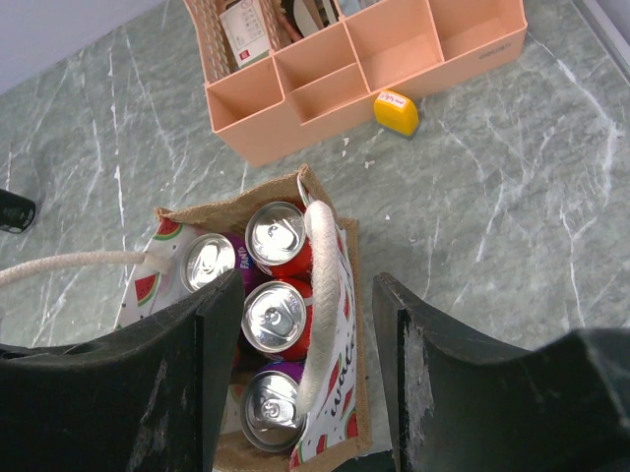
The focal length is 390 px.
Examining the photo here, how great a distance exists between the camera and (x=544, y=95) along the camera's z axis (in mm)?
388

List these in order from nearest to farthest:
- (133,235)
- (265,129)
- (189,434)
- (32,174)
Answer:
(189,434) < (265,129) < (133,235) < (32,174)

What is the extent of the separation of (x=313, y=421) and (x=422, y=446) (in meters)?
0.168

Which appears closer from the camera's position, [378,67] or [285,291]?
[285,291]

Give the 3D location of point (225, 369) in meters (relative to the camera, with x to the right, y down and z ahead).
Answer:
(-0.031, 0.044, 0.123)

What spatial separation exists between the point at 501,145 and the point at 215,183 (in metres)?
0.335

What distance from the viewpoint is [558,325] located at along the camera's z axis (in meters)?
0.331

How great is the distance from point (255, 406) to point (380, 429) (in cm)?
13.8

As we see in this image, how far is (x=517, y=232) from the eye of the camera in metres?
0.362

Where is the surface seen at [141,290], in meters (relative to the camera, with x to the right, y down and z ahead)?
(-0.152, 0.048, 0.322)

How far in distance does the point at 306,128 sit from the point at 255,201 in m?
0.160

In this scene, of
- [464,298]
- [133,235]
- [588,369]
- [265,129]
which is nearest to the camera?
[588,369]

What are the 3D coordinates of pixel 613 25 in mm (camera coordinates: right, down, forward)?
(297, -213, 391)

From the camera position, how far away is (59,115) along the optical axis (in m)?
0.635

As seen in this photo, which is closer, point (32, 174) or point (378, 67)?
point (378, 67)

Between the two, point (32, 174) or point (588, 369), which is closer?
point (588, 369)

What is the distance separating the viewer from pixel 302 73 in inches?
16.75

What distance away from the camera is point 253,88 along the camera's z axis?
0.431m

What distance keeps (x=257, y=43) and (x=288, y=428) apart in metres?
0.427

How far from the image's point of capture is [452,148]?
0.404 metres

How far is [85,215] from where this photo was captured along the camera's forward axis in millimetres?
552

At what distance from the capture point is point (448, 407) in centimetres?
6.9

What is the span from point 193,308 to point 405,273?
0.307 meters
